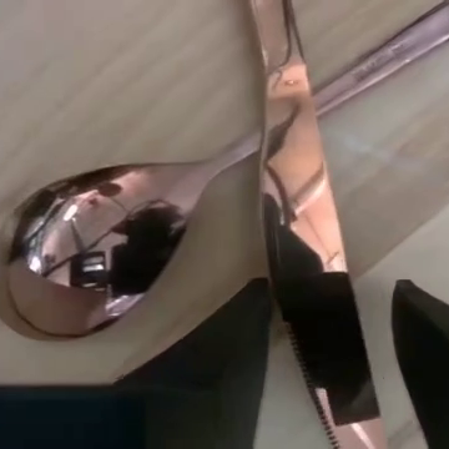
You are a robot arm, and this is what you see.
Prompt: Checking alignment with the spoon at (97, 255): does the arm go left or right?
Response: Left.

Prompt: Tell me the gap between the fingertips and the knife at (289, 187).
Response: Approx. 37 millimeters.

